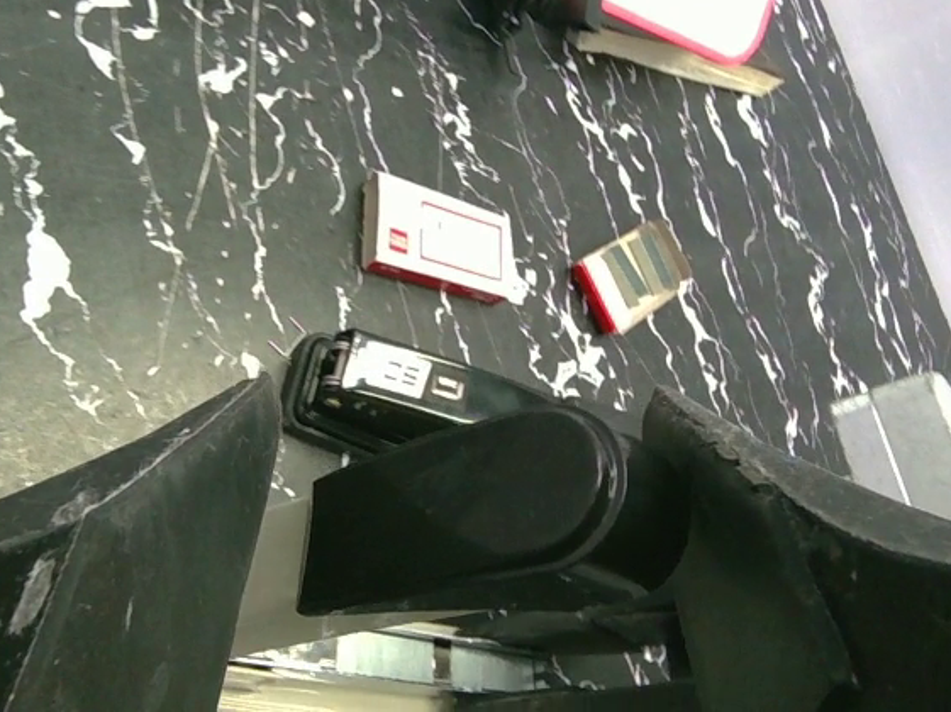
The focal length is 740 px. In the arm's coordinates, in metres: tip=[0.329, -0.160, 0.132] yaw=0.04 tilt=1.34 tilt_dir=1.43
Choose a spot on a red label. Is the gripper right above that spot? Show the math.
Red label: pixel (399, 239)
Spot straight below the gripper: (235, 479)
Offset right in the picture: about 0.049 m
Offset up in the picture: about 0.097 m
Picture right, in the arm's axes = (cos(yaw), sin(yaw)) = (cos(0.04), sin(0.04)) = (0.999, 0.040)
Picture up, in the arm's axes = (-sin(yaw), cos(yaw)) = (-0.040, 0.999)
Move = offset right * picture right + offset up * picture up = 0.049 * (0.999, 0.040) + 0.097 * (-0.040, 0.999) = (0.045, 0.099) m
New position = tip + move = (0.329, -0.160) + (0.045, 0.099) = (0.374, -0.061) m
Length of the move = sqrt(0.045^2 + 0.099^2) = 0.109 m
Lined up (within 0.02 m)? 0.109 >= 0.02, so no
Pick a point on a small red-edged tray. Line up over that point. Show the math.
Small red-edged tray: pixel (629, 277)
Spot straight below the gripper: (235, 479)
Offset right in the picture: about 0.191 m
Offset up in the picture: about 0.123 m
Picture right, in the arm's axes = (cos(yaw), sin(yaw)) = (cos(0.04), sin(0.04)) = (0.999, 0.040)
Picture up, in the arm's axes = (-sin(yaw), cos(yaw)) = (-0.040, 0.999)
Move = offset right * picture right + offset up * picture up = 0.191 * (0.999, 0.040) + 0.123 * (-0.040, 0.999) = (0.186, 0.131) m
New position = tip + move = (0.329, -0.160) + (0.186, 0.131) = (0.515, -0.029) m
Length of the move = sqrt(0.186^2 + 0.131^2) = 0.228 m
Lined up already (within 0.02 m)? 0.228 >= 0.02, so no
